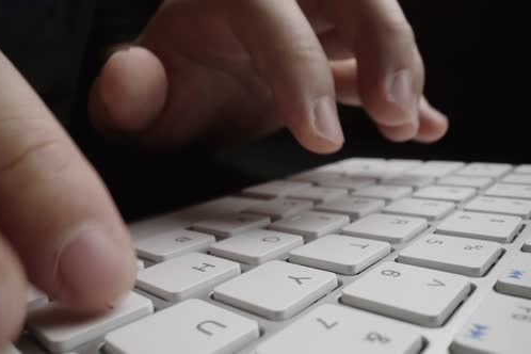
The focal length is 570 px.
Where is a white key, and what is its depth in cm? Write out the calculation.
Location: (407, 293)
Opposite edges: (343, 290), (466, 295)
Size in the image = √((466 − 343)² + (295 − 290)²) = 123 px
True size ≈ 1.6 cm
Distance = focal length × true size / size in the image = 570 × 1.6 / 123 = 7.4 cm
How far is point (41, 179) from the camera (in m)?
0.069
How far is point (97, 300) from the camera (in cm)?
6.8
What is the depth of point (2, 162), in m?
0.070
